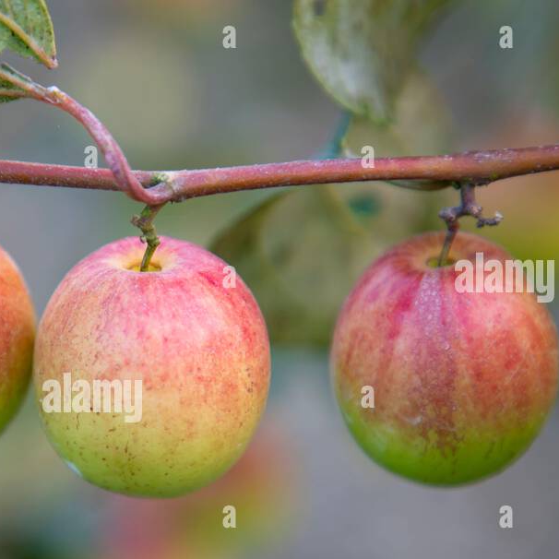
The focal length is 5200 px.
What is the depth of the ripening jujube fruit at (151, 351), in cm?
71.4
